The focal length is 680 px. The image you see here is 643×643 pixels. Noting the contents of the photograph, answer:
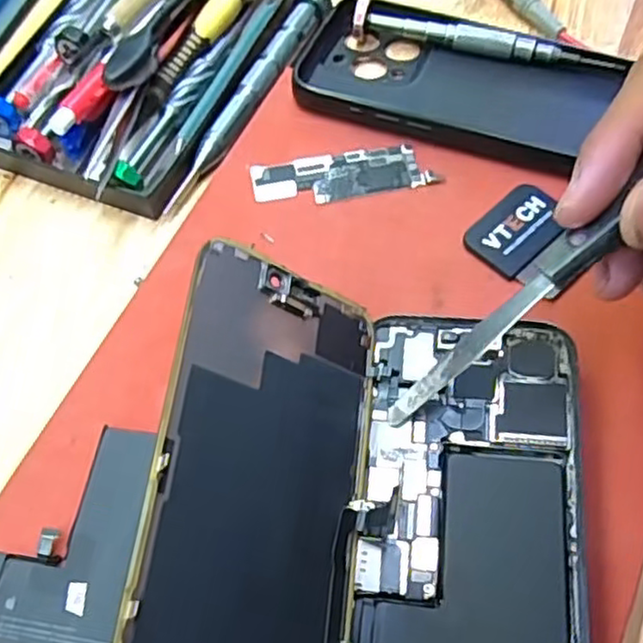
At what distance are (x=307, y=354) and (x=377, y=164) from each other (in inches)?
4.33

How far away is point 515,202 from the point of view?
0.900 feet

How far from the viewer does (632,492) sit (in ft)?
0.720

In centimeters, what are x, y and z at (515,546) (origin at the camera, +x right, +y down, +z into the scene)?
(5.7, 6.7, 19.8)

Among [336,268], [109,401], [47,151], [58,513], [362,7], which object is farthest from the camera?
[362,7]

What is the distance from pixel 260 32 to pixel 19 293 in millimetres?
164

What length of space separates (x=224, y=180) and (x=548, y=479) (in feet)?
0.561

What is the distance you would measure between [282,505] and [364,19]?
0.774 ft

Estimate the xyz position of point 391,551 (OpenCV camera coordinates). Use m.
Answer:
(0.021, 0.069, 0.198)

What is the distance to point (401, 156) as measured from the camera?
0.292 m

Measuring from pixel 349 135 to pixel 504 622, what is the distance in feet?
0.661

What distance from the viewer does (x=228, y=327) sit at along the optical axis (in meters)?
0.200

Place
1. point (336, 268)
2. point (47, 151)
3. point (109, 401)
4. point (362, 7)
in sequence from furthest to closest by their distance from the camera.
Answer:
point (362, 7)
point (47, 151)
point (336, 268)
point (109, 401)

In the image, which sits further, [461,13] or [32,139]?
[461,13]

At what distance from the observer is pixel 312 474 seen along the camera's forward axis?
19.5 centimetres

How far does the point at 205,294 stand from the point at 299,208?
9.2cm

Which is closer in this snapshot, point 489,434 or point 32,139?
point 489,434

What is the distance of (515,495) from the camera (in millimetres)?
205

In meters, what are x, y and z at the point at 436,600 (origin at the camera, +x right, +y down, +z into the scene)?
(0.033, 0.081, 0.190)

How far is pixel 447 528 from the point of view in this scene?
202 millimetres

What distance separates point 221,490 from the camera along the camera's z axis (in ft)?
0.573

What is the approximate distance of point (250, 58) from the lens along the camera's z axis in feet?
1.057

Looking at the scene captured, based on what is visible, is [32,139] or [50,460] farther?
[32,139]
